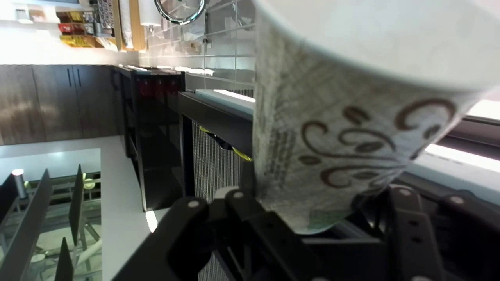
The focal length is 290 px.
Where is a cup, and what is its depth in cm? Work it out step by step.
Location: (336, 132)
Edges: (253, 117), (462, 117)
Size in the image = 462 − 253 = 209 px
Real size ≈ 6.5 cm
Depth = focal length × real size / size in the image = 290 × 6.5 / 209 = 9.0 cm
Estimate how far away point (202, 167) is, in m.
0.816
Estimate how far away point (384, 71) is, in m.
0.066
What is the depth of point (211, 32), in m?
1.216
